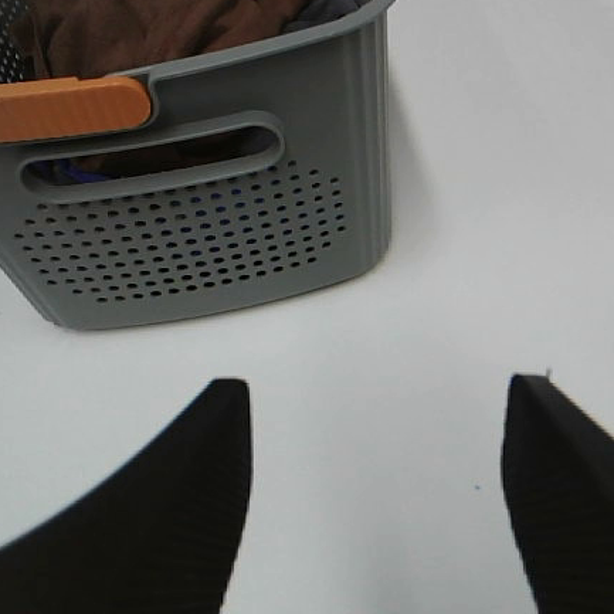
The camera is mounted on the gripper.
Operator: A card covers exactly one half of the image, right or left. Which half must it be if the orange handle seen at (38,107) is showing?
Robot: right
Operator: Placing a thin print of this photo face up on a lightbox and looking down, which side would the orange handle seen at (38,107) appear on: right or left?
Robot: left
